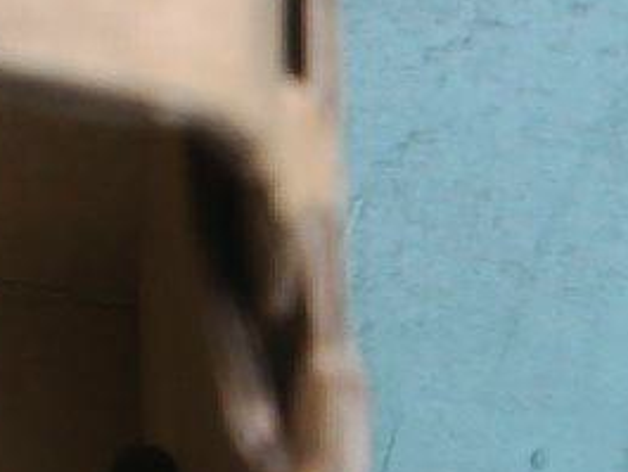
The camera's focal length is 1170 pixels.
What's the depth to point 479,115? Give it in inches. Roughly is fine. 11
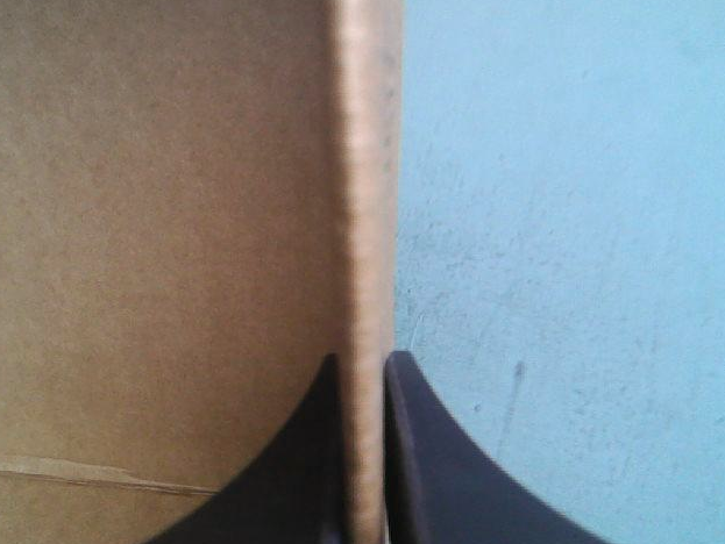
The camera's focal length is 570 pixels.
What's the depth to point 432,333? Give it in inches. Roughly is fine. 15
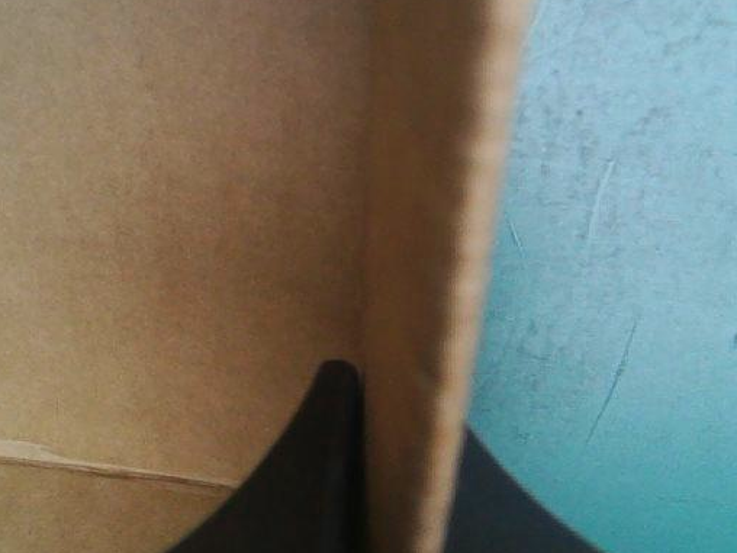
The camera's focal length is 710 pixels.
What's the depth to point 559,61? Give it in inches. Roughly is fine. 9
